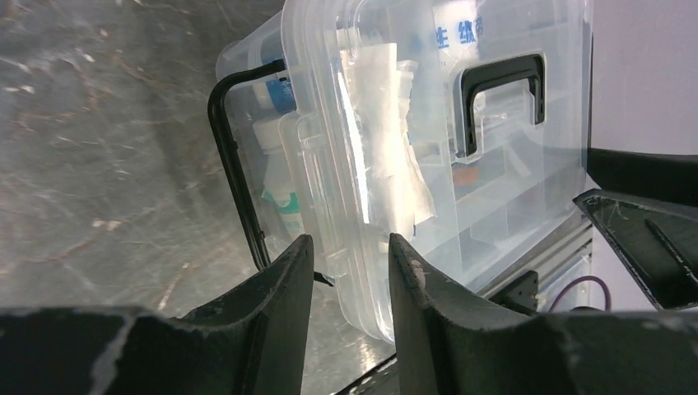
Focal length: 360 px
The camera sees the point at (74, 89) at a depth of 18.5 cm.
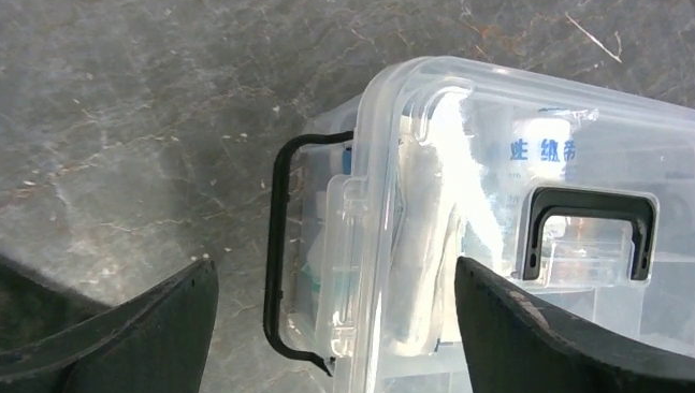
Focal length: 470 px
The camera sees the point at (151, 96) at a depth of 26.7 cm.
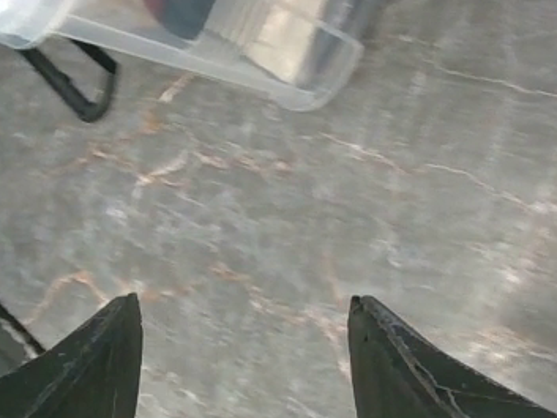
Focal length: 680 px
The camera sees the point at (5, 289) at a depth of 39.5 cm.
